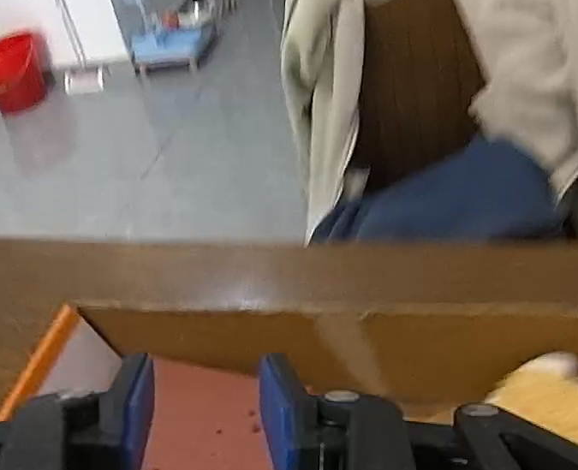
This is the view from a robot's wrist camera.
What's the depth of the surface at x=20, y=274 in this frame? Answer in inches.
18.6 in.
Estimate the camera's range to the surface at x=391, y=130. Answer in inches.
35.7 in.
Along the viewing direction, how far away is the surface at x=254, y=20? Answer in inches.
117.4 in.
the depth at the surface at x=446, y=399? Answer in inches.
12.5 in.
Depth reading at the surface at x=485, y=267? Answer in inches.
15.7 in.
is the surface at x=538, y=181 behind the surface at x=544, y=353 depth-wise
Yes.
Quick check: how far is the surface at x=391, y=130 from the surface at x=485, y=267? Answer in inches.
21.1 in.
